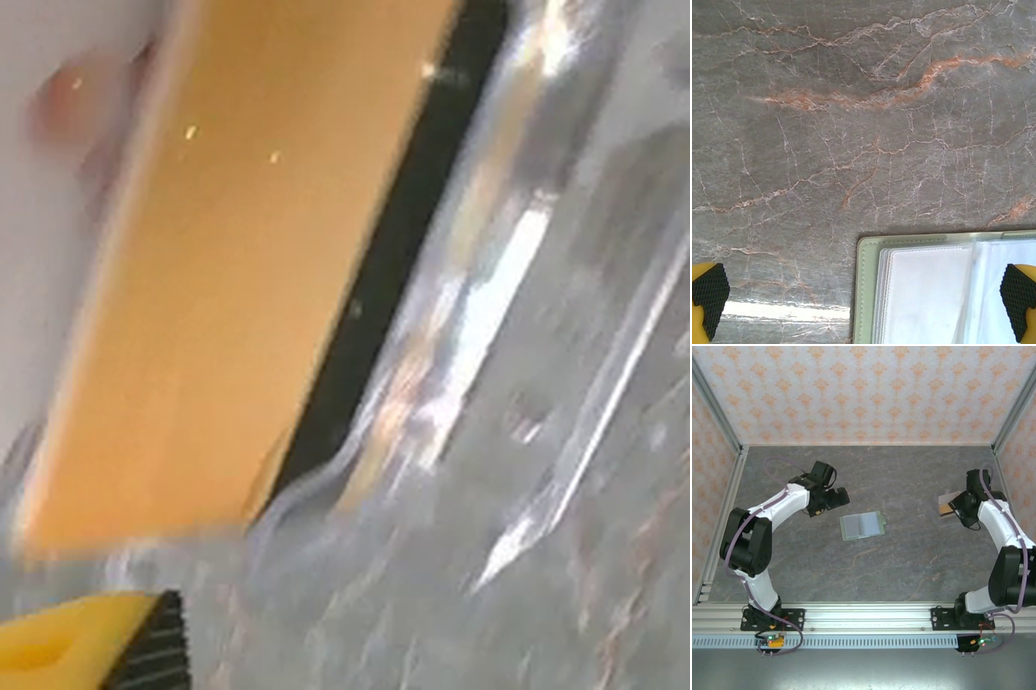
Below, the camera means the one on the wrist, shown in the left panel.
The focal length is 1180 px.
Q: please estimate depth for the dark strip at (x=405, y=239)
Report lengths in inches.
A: 6.3
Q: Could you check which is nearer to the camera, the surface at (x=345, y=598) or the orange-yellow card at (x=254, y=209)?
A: orange-yellow card at (x=254, y=209)
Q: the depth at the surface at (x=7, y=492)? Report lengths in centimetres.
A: 15.4
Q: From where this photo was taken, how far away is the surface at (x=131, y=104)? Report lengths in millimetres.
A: 136
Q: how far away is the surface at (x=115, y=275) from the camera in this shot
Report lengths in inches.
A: 5.4
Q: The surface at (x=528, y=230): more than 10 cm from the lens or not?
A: yes
